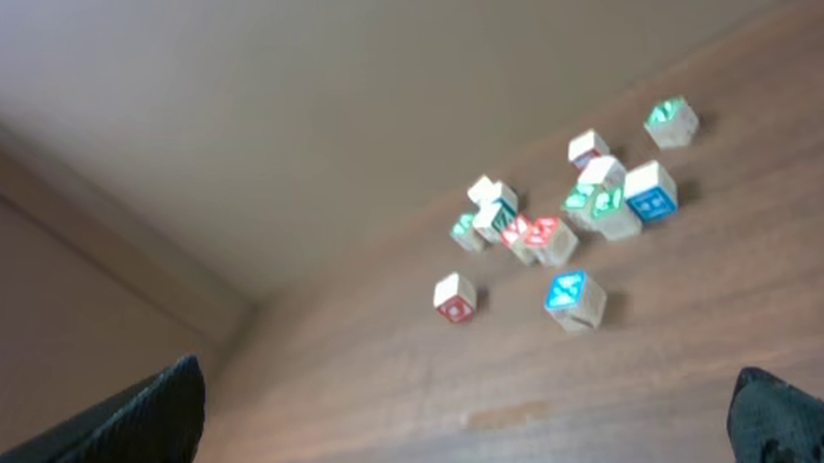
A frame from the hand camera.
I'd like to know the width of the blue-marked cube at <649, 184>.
around 39 millimeters
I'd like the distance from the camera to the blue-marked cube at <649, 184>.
around 419 millimeters
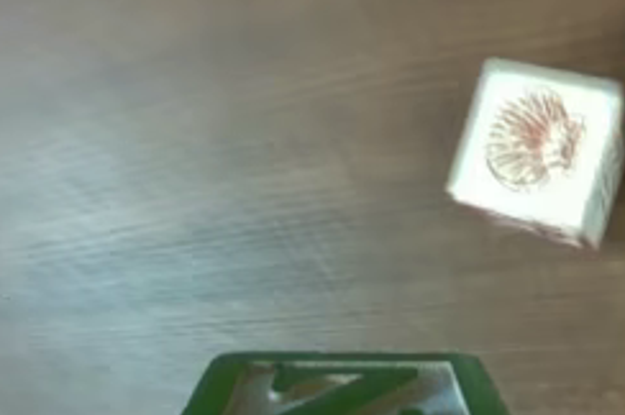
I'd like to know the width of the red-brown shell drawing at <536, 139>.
around 20 millimeters
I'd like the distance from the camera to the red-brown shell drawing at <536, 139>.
around 176 millimeters
